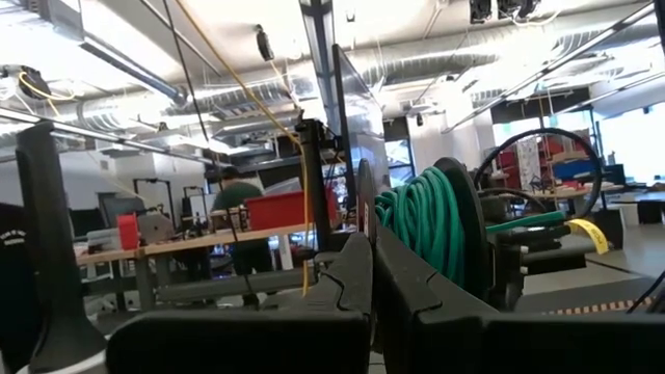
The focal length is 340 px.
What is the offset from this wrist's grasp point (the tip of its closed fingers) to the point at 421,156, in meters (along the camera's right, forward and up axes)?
(1.450, 5.610, 0.596)

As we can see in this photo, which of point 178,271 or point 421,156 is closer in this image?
point 178,271

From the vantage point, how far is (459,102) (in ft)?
18.310

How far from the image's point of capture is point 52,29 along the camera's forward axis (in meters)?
2.721

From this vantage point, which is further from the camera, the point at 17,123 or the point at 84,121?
the point at 84,121

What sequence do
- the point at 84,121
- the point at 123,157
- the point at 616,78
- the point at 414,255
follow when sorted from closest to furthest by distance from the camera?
the point at 414,255, the point at 84,121, the point at 123,157, the point at 616,78

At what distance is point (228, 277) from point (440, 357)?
2.295 meters

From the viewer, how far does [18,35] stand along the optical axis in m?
2.889

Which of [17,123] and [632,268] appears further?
[17,123]

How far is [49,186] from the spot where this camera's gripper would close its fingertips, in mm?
1704

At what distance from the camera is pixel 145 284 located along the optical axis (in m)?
2.196

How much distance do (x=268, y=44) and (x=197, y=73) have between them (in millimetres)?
1338

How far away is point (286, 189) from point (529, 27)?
4.149m

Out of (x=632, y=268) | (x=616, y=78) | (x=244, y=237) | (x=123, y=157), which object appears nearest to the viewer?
(x=244, y=237)

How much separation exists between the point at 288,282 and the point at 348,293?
204.5cm

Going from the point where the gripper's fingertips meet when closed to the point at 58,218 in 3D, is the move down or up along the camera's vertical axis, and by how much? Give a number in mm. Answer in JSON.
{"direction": "down", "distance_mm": 96}

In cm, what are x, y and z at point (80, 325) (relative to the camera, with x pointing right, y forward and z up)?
(-103.3, 134.9, -54.9)

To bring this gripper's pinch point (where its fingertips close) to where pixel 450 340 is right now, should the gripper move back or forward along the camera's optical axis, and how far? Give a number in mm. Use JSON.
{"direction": "back", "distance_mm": 63}

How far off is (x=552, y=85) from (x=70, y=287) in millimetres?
6425

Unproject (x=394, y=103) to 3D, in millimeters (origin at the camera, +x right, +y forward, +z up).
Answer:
(977, 5576, 1441)

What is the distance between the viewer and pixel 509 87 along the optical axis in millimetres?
5359

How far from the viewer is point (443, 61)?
4.564 meters

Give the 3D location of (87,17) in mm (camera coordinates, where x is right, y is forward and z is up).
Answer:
(-2351, 3161, 1646)

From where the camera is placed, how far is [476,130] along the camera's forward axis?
5.644 meters

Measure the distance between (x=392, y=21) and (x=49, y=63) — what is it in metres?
3.783

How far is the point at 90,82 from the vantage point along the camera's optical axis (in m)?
3.980

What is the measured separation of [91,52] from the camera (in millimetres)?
3213
